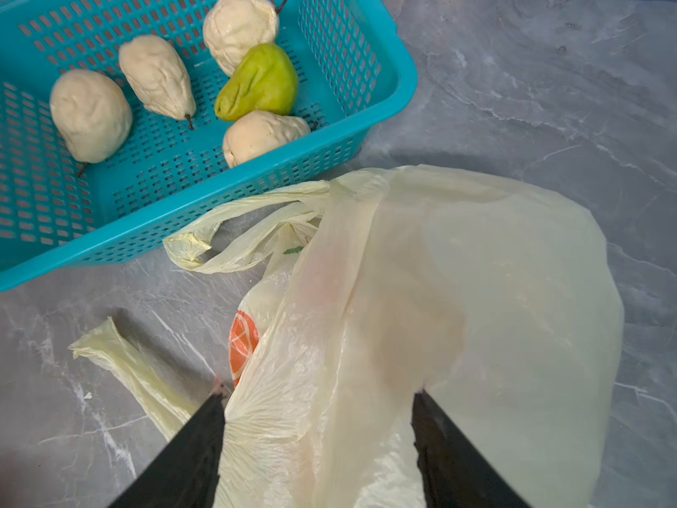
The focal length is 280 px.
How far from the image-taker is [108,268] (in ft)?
0.953

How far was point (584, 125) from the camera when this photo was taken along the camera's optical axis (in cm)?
32.3

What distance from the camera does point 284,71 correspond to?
0.920 ft

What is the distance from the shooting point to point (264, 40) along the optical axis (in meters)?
0.300

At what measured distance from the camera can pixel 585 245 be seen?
0.598ft

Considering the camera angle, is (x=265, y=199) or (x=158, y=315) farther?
(x=158, y=315)

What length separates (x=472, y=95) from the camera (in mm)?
334

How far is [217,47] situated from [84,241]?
23.3cm

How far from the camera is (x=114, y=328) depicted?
259 millimetres

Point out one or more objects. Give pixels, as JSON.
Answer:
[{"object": "bag", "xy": [469, 285]}]

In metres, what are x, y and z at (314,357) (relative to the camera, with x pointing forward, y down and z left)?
(0.179, 0.061, 0.016)

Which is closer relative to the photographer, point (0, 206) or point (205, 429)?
point (205, 429)

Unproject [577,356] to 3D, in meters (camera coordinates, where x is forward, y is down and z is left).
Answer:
(0.166, 0.052, -0.130)

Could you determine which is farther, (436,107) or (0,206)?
(436,107)

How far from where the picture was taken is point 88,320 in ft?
0.913

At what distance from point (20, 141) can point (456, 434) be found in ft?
1.302
